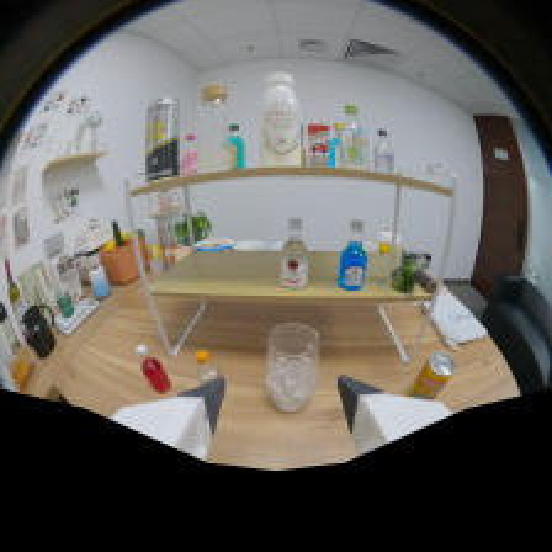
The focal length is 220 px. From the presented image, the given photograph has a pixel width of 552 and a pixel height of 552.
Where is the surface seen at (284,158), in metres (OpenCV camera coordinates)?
(0.010, -0.143, 0.232)

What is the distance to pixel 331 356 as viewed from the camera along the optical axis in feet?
1.280

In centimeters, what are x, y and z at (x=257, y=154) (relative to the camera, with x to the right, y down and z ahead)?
(-17.5, -116.4, 178.7)

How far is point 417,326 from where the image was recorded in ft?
1.455

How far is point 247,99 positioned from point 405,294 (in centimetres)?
221.5

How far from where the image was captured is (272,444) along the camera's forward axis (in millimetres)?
231

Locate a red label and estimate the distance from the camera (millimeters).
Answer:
(294, 255), 288 millimeters

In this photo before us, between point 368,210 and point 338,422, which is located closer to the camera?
point 338,422

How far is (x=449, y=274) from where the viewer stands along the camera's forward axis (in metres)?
2.082

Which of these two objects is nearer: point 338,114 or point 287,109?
point 287,109

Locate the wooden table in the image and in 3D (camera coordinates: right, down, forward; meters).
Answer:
(247, 432), at (-0.041, 0.224, 0.250)

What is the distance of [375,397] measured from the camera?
84 millimetres

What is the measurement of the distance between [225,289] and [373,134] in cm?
215.0

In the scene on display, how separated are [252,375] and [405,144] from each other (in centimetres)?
237.8

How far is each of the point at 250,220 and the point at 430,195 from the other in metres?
1.967

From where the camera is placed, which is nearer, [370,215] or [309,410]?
[309,410]

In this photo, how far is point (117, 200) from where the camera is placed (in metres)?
0.949

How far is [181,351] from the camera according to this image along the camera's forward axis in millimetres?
404

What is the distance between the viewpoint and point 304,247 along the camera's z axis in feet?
0.958
